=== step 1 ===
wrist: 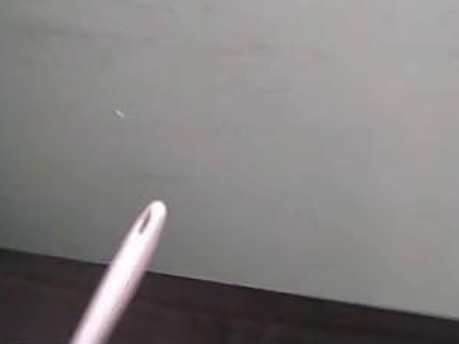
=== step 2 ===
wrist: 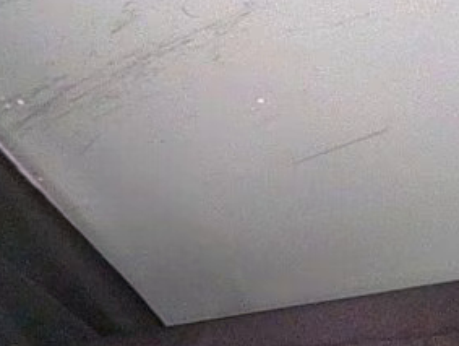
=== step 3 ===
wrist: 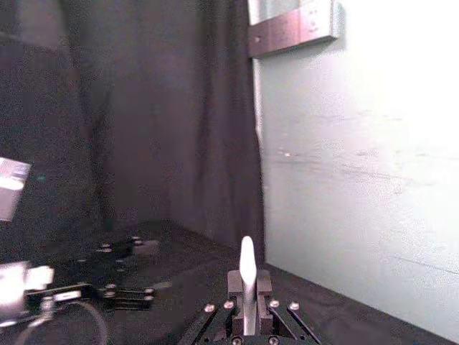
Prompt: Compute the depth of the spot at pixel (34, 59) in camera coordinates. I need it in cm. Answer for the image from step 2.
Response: around 81.9 cm

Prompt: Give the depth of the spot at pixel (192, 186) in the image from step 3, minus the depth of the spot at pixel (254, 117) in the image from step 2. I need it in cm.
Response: 12.5 cm

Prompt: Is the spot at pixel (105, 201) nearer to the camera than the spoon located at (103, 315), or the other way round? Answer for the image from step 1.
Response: the spoon located at (103, 315)

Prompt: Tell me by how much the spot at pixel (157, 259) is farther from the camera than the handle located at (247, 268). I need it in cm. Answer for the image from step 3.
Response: around 46.7 cm

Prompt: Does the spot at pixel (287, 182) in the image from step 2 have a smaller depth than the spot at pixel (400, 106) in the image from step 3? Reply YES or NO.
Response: NO

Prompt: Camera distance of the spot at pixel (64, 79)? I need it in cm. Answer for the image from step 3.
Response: around 66.6 cm

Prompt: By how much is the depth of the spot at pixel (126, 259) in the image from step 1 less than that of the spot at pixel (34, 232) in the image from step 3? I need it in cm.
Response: 45.6 cm

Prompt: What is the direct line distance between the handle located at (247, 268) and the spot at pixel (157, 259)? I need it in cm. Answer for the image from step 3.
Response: around 51.5 cm

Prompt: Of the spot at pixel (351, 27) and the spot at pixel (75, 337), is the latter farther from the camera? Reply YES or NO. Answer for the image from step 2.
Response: YES

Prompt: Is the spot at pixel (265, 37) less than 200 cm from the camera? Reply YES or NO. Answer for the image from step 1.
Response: YES

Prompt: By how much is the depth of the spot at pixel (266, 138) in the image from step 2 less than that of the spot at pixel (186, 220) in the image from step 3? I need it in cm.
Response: 12.7 cm

